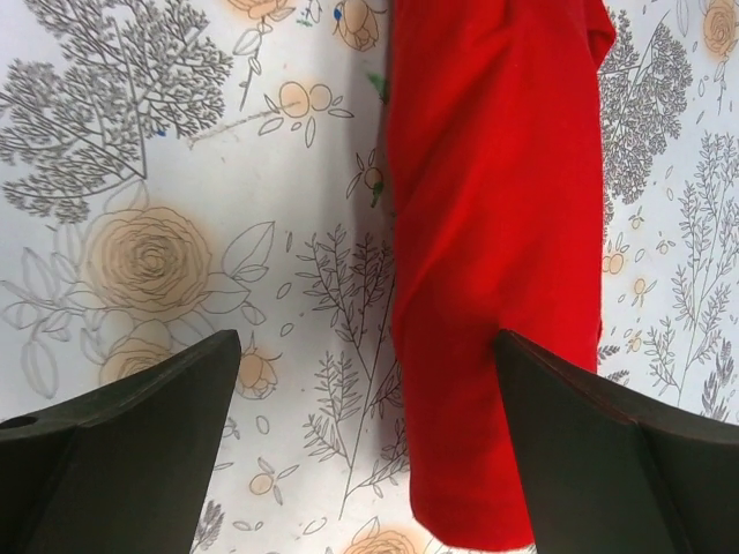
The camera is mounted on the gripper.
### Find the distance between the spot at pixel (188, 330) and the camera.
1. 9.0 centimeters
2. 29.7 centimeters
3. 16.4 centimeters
3

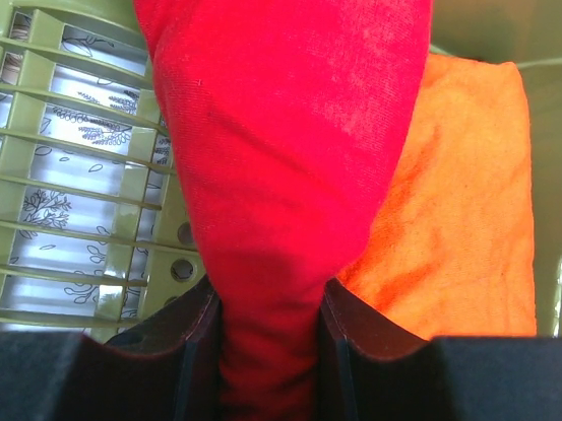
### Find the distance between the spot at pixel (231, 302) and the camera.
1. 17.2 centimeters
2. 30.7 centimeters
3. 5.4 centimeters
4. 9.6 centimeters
4

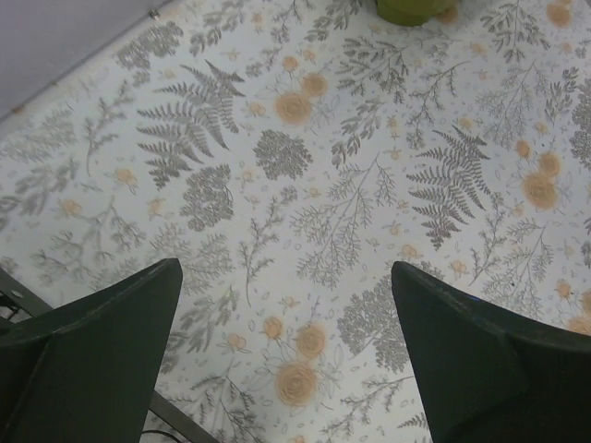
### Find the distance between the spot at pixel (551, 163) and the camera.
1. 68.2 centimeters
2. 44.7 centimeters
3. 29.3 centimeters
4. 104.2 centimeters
2

